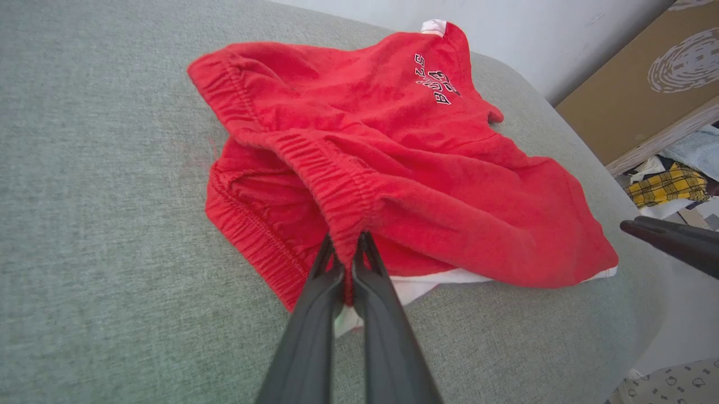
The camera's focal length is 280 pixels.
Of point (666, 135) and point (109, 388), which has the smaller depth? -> Point (109, 388).
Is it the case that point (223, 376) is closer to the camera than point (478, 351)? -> Yep.
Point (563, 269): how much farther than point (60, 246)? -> Roughly 106 mm.
